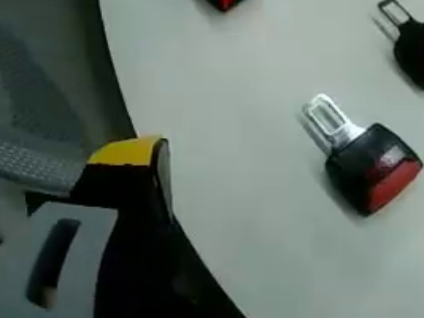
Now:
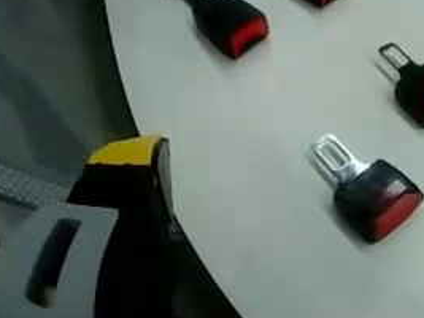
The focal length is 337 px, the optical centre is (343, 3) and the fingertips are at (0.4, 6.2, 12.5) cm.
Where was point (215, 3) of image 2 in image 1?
out of view
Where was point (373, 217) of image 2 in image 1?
[369, 186]
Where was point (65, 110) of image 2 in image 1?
[49, 64]
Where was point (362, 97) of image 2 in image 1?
[359, 54]
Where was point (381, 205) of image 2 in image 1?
[378, 174]
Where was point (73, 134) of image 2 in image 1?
[58, 91]
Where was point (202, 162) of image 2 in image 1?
[190, 123]
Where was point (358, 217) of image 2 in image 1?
[352, 187]
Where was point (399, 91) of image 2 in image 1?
[398, 50]
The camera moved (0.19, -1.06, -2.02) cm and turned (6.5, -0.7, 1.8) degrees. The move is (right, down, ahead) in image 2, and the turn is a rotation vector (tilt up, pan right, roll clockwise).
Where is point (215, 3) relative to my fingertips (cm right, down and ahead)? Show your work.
Match in image 1: out of view, so can't triangulate
Estimated depth: about 33.4 cm
Right of the camera: about -13.4 cm
Down from the camera: about 0.1 cm
From the fingertips = (right, down, depth) - fingertips = (-13.4, 0.1, 33.4) - (0.4, 6.2, 12.5) = (-13.8, -6.1, 20.9) cm
Between the fingers? no
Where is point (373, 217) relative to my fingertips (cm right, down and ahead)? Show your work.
Match in image 1: (369, 186)
Lens distortion: too large to triangulate
Estimated depth: about 19.1 cm
Right of the camera: about 2.0 cm
Down from the camera: about 14.2 cm
From the fingertips = (right, down, depth) - fingertips = (2.0, 14.2, 19.1) - (0.4, 6.2, 12.5) = (1.6, 8.0, 6.6) cm
Between the fingers? no
